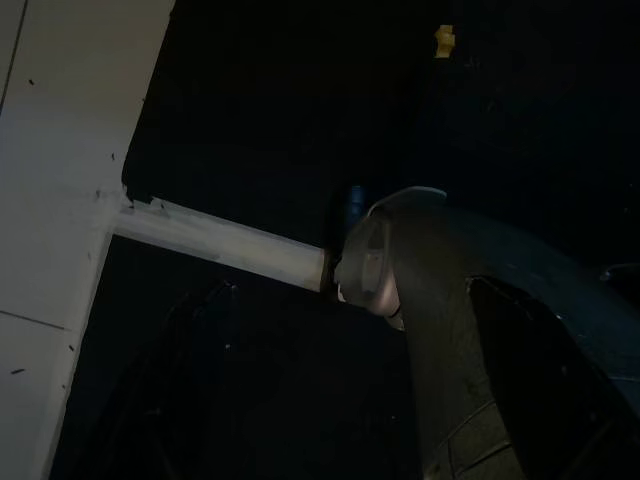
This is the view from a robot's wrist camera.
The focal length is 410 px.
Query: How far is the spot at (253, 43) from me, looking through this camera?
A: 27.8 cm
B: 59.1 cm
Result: B
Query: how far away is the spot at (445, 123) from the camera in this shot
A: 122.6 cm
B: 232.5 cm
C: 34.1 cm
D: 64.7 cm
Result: D
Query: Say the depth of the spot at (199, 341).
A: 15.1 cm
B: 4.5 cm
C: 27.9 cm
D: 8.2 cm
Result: D
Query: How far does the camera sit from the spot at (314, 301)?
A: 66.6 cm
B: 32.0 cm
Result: A
